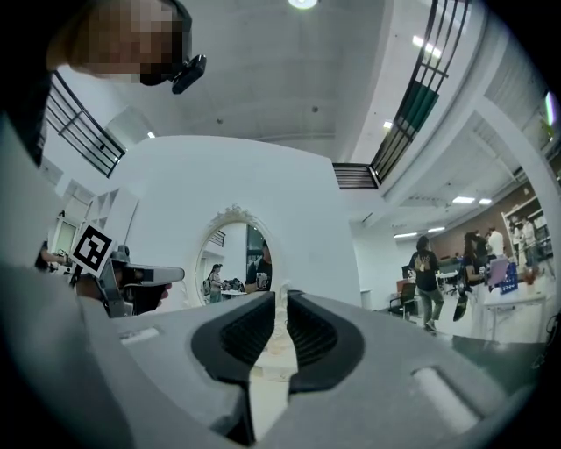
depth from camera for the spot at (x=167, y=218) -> about 0.825 metres
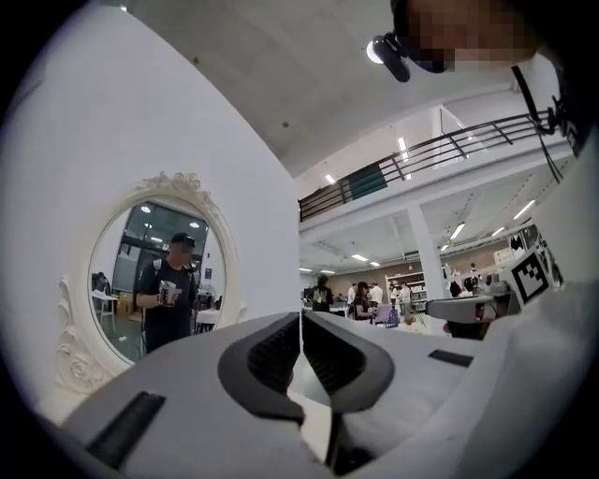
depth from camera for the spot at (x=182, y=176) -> about 0.385 metres
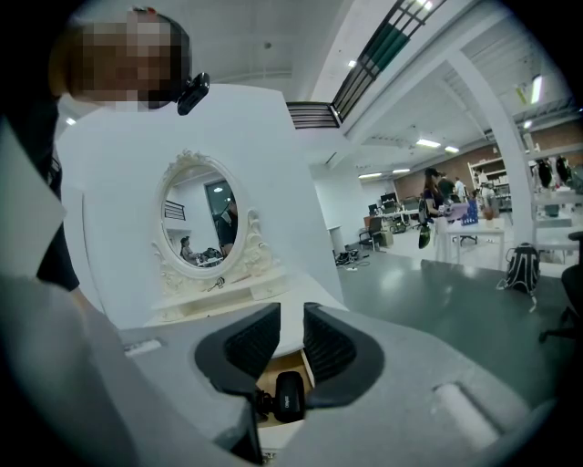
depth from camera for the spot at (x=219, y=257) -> about 0.688 metres
